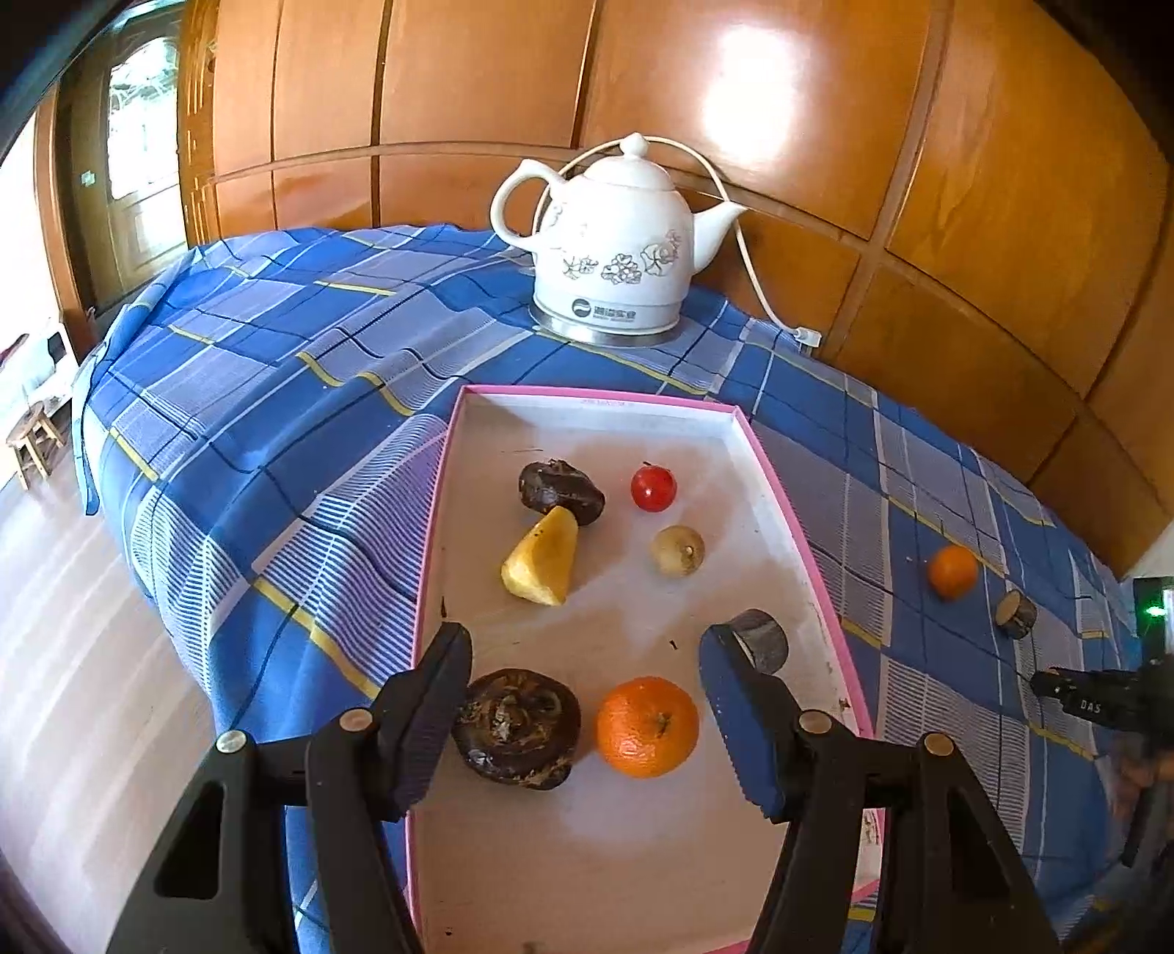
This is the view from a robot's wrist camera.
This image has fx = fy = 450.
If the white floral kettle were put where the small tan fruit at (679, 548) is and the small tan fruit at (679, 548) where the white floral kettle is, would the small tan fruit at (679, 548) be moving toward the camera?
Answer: No.
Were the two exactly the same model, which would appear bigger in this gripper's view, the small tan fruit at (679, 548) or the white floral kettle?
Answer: The small tan fruit.
